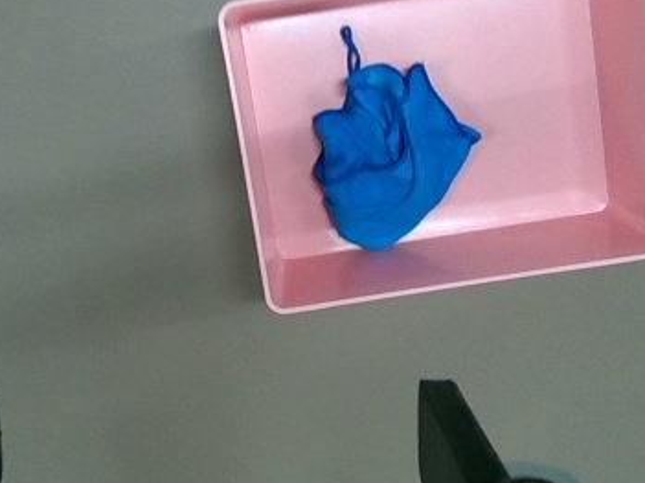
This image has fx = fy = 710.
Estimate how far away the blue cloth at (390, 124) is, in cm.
60.3
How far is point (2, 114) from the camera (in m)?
0.63
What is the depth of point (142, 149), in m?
0.63
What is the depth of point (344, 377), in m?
0.66
